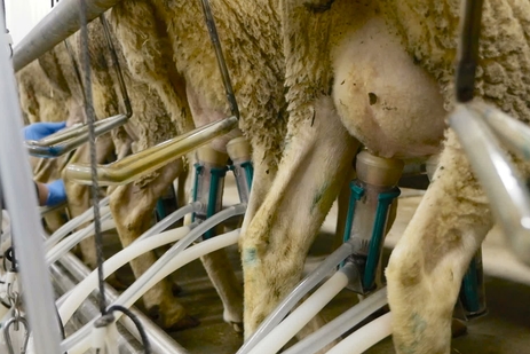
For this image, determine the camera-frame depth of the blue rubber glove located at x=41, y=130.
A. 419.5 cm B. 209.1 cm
B. 209.1 cm

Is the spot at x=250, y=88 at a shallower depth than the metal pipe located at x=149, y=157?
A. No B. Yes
A. No

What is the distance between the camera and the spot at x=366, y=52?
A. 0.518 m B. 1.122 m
B. 1.122 m

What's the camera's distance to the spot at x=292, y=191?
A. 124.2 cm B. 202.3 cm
A. 124.2 cm

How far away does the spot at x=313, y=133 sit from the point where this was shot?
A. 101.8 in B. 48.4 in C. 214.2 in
B. 48.4 in

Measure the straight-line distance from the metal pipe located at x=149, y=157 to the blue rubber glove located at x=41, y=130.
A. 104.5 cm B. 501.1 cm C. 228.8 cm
A. 104.5 cm

